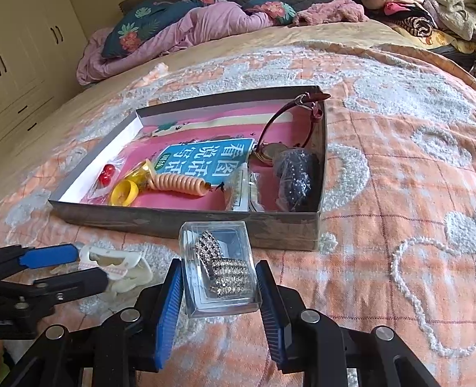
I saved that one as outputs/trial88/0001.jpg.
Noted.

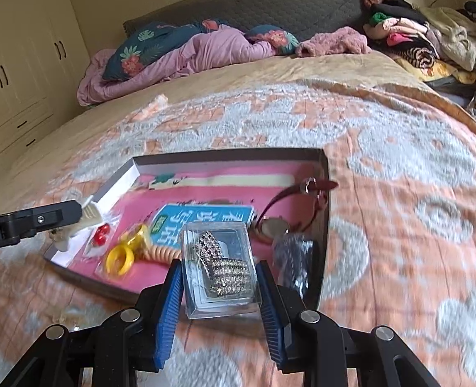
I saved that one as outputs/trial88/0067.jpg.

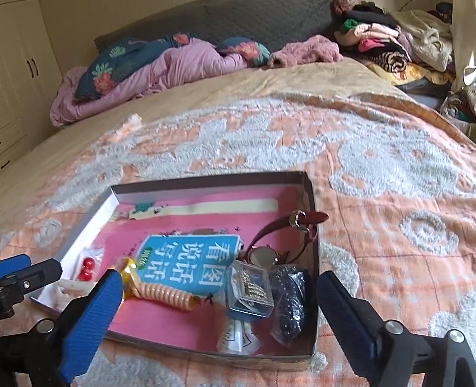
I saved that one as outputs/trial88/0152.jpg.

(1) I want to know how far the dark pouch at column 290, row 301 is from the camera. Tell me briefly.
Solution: Approximately 17.6 centimeters.
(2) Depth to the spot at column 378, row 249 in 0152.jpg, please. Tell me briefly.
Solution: Roughly 22.8 centimeters.
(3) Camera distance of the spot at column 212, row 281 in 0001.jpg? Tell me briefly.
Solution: Around 10.2 centimeters.
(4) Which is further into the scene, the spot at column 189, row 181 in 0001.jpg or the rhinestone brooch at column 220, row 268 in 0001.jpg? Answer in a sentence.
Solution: That's the spot at column 189, row 181 in 0001.jpg.
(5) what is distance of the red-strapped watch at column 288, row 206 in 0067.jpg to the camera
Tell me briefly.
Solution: Roughly 28.5 centimeters.
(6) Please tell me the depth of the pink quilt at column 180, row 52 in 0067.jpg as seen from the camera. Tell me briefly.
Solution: Depth: 133.9 centimeters.
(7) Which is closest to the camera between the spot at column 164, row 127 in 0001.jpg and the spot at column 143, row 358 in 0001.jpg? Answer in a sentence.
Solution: That would be the spot at column 143, row 358 in 0001.jpg.
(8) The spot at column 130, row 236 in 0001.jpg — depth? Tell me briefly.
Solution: Around 22.9 centimeters.
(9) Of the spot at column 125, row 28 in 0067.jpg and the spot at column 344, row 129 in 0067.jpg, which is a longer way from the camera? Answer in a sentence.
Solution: It would be the spot at column 125, row 28 in 0067.jpg.
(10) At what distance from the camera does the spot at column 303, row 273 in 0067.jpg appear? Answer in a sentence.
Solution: That's 17.5 centimeters.
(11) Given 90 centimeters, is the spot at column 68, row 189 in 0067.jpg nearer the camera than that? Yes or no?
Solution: Yes
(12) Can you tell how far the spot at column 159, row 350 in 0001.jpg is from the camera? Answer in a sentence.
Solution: I'd estimate 6.4 centimeters.
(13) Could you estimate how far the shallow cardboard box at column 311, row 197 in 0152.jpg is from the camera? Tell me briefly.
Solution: 27.5 centimeters, roughly.
